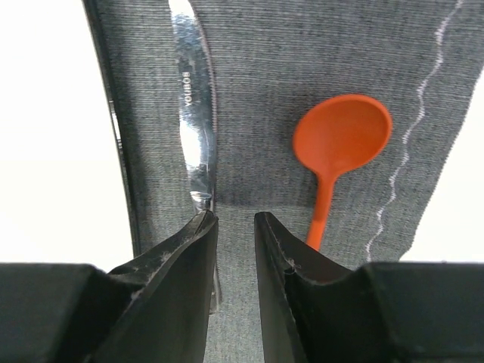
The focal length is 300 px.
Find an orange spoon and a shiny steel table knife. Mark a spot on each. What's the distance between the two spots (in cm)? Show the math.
Orange spoon: pixel (345, 131), depth ≈ 12.6 cm
Shiny steel table knife: pixel (197, 110), depth ≈ 13.2 cm
Offset across the image ≈ 6.5 cm
Depth offset = 13.2 - 12.6 = 0.6 cm
Straight-line distance = √(offset across the image² + depth offset²) = √(6.5² + 0.6²) = 6.5 cm
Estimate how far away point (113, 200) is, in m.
0.144
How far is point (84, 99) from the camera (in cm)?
12.1
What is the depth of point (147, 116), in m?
0.135
